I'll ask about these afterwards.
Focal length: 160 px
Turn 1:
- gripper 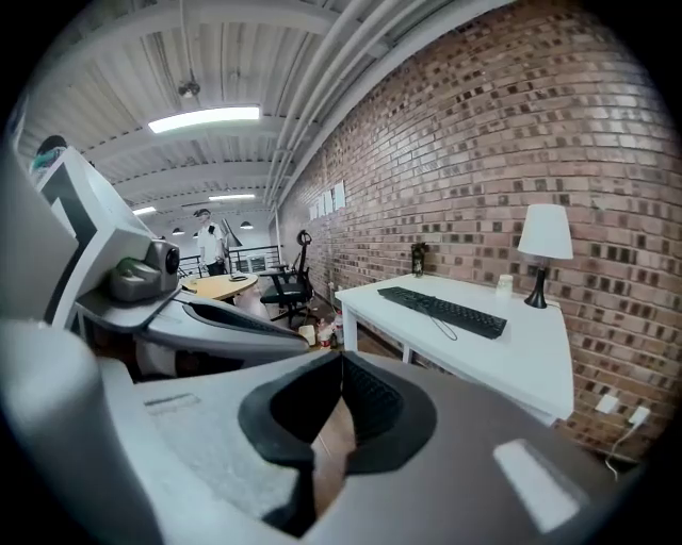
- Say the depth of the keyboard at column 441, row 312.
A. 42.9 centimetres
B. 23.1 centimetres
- A.
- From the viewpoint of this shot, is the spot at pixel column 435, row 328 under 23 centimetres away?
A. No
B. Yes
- A.
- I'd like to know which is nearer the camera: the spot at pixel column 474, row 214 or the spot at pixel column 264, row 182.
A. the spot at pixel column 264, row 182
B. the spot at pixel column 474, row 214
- B.
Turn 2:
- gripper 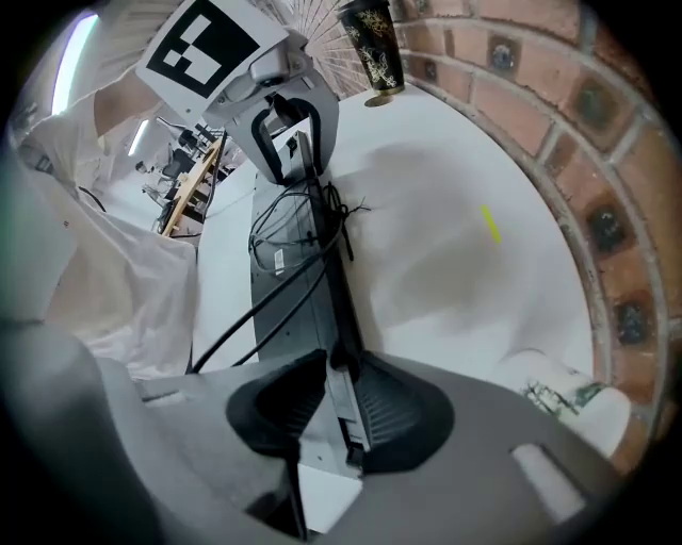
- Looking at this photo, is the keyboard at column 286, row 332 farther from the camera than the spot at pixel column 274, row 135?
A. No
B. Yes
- A.
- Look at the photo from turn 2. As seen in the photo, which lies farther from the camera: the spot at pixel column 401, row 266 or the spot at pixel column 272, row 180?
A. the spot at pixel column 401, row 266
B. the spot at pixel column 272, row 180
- B.
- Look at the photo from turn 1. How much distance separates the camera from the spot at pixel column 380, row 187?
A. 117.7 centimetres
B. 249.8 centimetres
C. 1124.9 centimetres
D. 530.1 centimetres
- A.
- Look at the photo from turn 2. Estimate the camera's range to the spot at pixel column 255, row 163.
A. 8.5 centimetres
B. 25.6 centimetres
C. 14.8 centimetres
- C.
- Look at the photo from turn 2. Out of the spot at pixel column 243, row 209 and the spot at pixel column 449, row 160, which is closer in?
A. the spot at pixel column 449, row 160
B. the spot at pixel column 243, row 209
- A.
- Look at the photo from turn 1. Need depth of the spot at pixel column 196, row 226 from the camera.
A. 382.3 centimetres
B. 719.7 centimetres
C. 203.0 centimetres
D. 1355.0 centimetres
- A.
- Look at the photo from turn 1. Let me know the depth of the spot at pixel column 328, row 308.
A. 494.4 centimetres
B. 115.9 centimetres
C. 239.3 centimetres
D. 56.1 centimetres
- C.
